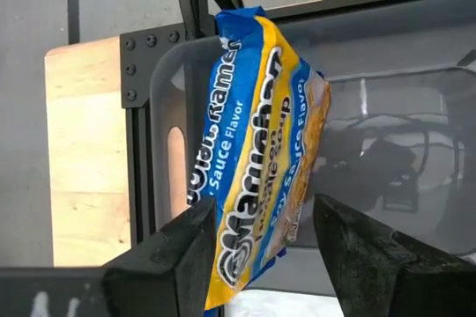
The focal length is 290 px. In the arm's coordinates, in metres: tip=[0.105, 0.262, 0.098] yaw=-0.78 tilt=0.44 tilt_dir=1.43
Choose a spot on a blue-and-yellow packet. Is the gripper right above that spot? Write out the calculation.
Blue-and-yellow packet: at (256, 151)
Going straight down, the gripper lands at: (277, 201)
Gap right in the image ~ -0.006 m
Gap up in the image ~ 0.024 m
Image right, in the arm's axes = (cos(yaw), sin(yaw)) = (cos(-0.78), sin(-0.78)) = (0.711, -0.703)
Image up, in the arm's axes = (-sin(yaw), cos(yaw)) = (0.703, 0.711)
Move = gap right * image right + gap up * image up = -0.006 * (0.711, -0.703) + 0.024 * (0.703, 0.711) = (0.013, 0.021) m
Target = tip + move = (0.105, 0.262) + (0.013, 0.021) = (0.118, 0.283) m
Length of the move = sqrt(0.013**2 + 0.021**2) = 0.025 m
Lined up (within 0.02 m)? 0.025 >= 0.02, so no
